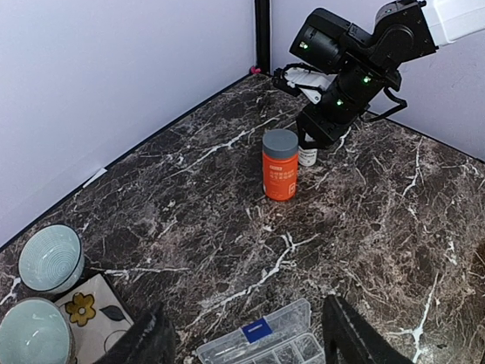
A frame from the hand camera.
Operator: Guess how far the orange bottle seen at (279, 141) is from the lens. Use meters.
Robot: 0.421m.
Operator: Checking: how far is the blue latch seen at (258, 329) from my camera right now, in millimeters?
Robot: That's 259mm.
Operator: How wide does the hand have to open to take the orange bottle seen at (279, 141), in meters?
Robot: I'd put it at 0.050m.
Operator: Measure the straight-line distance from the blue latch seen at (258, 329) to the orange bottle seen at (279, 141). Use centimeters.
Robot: 25.2cm or so.
